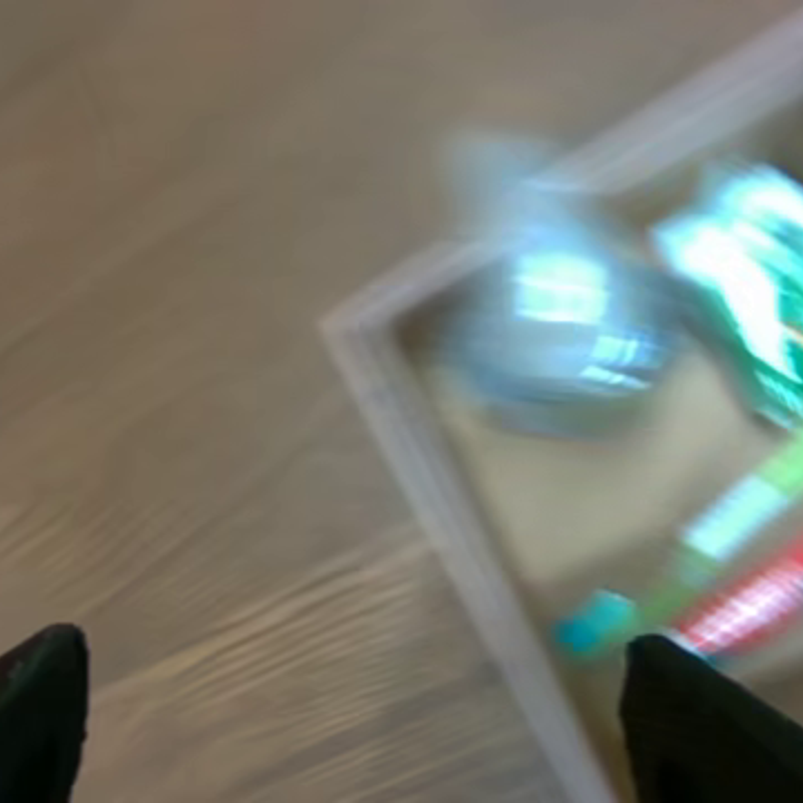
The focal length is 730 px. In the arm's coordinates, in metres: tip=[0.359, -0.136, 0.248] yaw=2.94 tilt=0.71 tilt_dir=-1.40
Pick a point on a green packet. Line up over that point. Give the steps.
Green packet: at (797, 322)
Where the gripper would land: (521, 581)
Gap right in the image ≈ 0.113 m
Gap up in the image ≈ 0.103 m
Image right, in the arm's axes = (cos(yaw), sin(yaw)) = (cos(2.94), sin(2.94)) = (-0.980, 0.200)
Image up, in the arm's axes = (-sin(yaw), cos(yaw)) = (-0.200, -0.980)
Move = gap right * image right + gap up * image up = 0.113 * (-0.980, 0.200) + 0.103 * (-0.200, -0.980) = (-0.131, -0.078) m
Target = tip + move = (0.359, -0.136) + (-0.131, -0.078) = (0.228, -0.214) m
Distance to move = sqrt((-0.131)^2 + (-0.078)^2) = 0.152 m
Lined up already (within 0.02 m)? 0.152 >= 0.02, so no
